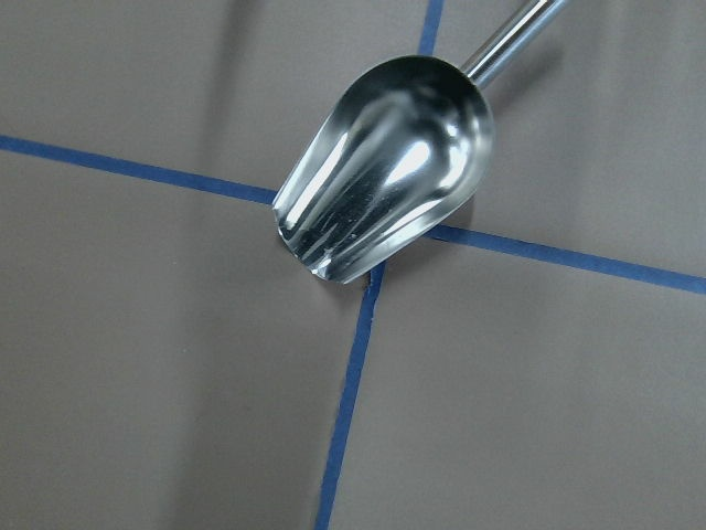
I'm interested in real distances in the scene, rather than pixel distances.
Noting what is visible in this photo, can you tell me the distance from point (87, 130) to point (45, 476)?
233 millimetres

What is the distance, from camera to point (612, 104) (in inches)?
13.03

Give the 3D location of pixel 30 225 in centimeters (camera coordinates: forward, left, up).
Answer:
(34.8, 22.2, 2.6)

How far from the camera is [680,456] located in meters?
0.315

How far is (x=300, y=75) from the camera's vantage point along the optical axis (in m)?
0.344

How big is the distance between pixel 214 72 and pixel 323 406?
23.6 cm

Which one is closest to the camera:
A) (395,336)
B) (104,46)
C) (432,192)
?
(432,192)

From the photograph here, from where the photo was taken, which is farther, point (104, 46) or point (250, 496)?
point (104, 46)

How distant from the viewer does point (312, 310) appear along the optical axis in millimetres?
334

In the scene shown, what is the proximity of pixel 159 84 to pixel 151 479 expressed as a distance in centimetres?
26.4

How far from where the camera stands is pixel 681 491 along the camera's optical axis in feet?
1.028

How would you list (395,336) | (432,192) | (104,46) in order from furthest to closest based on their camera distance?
(104,46), (395,336), (432,192)

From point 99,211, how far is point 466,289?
251 millimetres

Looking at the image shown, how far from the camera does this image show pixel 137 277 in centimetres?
34.2

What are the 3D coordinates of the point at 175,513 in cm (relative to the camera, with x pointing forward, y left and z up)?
(33.0, 11.6, -16.2)

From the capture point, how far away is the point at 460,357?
32.6 centimetres

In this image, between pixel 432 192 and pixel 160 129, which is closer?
pixel 432 192

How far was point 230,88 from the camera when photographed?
347 millimetres

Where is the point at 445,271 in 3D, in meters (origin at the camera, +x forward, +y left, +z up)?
(0.331, -0.059, -0.005)

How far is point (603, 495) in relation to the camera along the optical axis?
316 millimetres

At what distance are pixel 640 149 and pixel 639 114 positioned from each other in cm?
2.3

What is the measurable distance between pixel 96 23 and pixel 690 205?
41.6 centimetres

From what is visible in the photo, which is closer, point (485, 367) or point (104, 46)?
point (485, 367)
